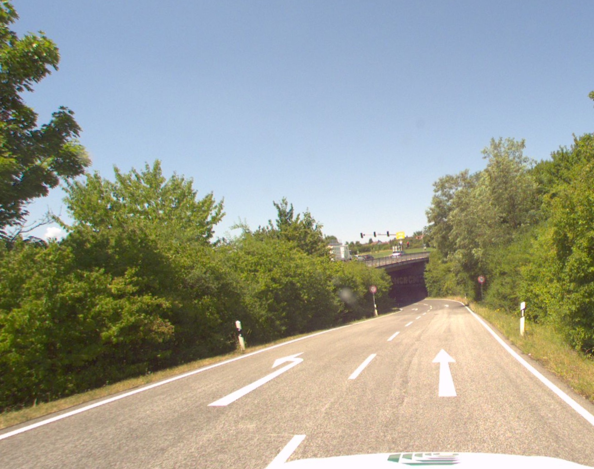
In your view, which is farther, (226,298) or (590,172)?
(226,298)

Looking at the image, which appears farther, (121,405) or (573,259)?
(573,259)

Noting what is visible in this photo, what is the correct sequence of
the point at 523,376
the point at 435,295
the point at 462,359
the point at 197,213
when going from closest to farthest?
1. the point at 523,376
2. the point at 462,359
3. the point at 197,213
4. the point at 435,295

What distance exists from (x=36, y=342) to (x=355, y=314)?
27185mm

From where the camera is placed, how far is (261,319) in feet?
53.7

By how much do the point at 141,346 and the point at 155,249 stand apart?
270 centimetres

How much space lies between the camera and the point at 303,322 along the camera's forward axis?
21.8 metres

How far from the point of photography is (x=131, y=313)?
34.0 feet

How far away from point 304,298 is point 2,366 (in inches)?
532

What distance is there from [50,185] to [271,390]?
8.78 metres

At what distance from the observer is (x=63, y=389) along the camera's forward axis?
9194 millimetres

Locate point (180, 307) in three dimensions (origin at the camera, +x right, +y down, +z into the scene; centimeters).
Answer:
(-265, 181, 1179)

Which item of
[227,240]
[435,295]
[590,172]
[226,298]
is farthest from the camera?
[435,295]

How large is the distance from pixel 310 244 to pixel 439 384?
2519 centimetres

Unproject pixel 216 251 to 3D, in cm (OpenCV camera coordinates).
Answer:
(-280, 73, 1835)

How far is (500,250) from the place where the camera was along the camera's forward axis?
23193 millimetres

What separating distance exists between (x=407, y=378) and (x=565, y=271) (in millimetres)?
4188

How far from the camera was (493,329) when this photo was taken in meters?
14.2

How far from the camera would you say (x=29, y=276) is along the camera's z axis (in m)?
9.41

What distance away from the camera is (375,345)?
40.3ft

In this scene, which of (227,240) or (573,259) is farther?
(227,240)

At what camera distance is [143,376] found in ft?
35.5

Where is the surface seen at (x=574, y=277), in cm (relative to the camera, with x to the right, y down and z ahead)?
(583, 83, 811)
